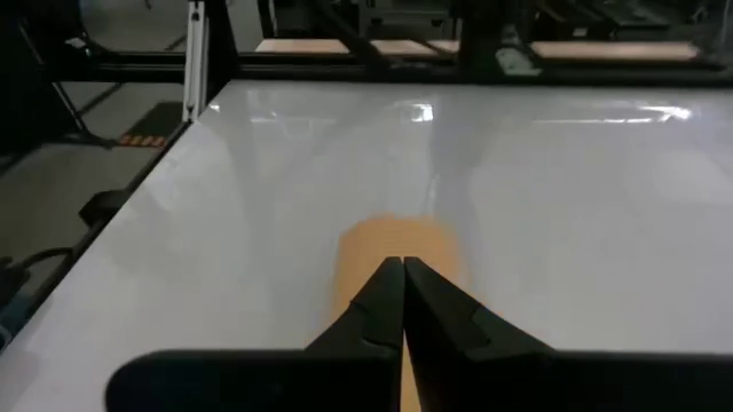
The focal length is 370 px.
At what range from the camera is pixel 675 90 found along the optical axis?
0.479m

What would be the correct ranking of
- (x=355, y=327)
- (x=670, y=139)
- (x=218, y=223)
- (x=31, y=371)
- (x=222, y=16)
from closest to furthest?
(x=355, y=327) → (x=31, y=371) → (x=218, y=223) → (x=670, y=139) → (x=222, y=16)

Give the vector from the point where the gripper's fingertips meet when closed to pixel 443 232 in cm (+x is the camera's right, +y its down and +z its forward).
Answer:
(3.8, -0.2, 13.4)

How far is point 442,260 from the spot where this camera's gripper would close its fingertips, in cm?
12.3

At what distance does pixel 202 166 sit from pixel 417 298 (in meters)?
0.349

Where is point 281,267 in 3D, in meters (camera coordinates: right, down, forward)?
(-0.066, 0.045, 0.280)

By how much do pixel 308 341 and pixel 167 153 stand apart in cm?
27.7

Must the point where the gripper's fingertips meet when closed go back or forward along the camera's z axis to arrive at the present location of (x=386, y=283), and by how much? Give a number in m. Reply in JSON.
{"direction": "back", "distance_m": 0.024}

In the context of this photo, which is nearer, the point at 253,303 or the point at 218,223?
the point at 253,303

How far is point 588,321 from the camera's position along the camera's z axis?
242mm

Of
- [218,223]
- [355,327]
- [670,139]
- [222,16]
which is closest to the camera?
[355,327]

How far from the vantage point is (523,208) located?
12.69 inches

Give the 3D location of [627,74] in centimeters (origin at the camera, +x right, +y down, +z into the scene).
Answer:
(34.4, -17.7, 48.9)

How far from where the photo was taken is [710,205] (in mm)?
320

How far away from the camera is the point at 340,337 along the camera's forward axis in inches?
2.41

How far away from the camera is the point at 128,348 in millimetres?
232

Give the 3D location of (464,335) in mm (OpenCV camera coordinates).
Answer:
(16, 22, 63)

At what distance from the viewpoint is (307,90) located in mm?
498

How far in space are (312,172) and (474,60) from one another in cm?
28.3

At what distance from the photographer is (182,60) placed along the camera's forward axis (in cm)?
54.8

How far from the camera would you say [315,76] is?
518mm

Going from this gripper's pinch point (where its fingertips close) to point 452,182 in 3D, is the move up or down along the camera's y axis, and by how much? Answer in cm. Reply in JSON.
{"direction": "up", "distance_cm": 4.3}

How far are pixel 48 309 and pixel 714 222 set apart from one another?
20.20 inches

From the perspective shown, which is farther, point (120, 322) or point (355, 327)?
point (120, 322)

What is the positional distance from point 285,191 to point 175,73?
0.338 meters

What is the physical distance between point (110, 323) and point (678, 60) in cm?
72.7

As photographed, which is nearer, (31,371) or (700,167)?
(31,371)
